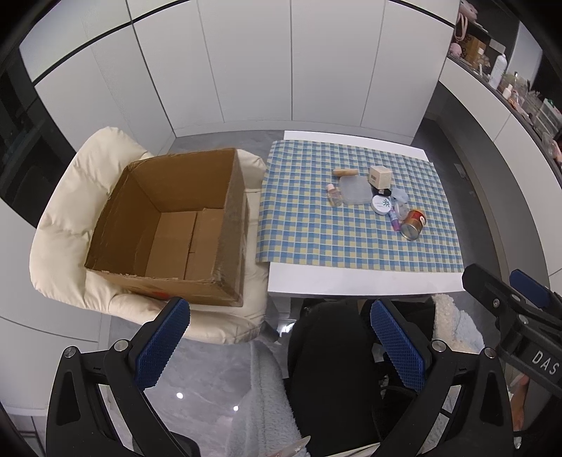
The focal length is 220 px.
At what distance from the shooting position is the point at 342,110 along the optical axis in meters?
1.178

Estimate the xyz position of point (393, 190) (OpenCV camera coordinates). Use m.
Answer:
(0.340, -0.143, 0.570)

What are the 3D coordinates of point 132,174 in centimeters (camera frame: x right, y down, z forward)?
(-37.3, -16.3, 44.0)

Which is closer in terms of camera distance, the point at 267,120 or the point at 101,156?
the point at 101,156

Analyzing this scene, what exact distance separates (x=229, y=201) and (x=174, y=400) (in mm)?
949

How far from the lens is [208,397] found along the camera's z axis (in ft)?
2.336

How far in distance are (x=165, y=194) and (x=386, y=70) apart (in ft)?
4.209

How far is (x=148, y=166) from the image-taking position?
470 millimetres

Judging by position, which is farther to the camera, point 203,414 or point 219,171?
point 203,414

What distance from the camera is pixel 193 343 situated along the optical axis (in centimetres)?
82.1

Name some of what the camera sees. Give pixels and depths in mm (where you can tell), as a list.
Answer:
- wooden stick [345,171]: 574 mm
- small bottle [334,195]: 568 mm
- checked cloth [316,231]: 525 mm
- cube box [379,176]: 535 mm
- clear square lid [355,189]
- round white compact [381,204]: 540 mm

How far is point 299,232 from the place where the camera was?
526 millimetres

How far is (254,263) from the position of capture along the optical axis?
548 millimetres

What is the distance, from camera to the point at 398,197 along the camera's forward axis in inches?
22.03

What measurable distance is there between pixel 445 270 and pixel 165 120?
1.675m

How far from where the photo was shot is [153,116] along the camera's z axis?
103.0 centimetres

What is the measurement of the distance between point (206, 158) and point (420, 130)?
187.7cm

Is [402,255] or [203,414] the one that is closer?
[402,255]
